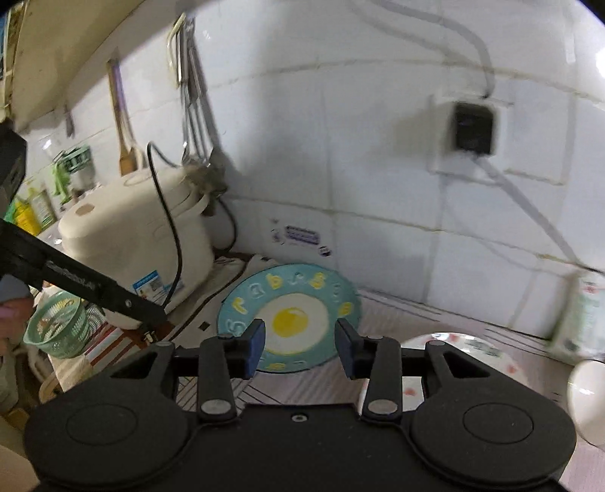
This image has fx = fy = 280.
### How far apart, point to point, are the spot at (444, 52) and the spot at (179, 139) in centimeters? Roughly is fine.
About 44 centimetres.

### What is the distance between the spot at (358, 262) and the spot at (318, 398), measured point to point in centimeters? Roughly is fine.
About 21 centimetres.

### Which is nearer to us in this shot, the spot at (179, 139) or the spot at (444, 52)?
The spot at (444, 52).

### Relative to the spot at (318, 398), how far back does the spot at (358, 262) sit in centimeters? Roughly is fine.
About 12 centimetres.

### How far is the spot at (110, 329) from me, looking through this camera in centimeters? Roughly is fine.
About 40 centimetres.

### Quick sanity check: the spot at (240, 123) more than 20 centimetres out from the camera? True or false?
True.

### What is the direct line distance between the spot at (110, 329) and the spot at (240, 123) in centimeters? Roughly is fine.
About 41 centimetres.

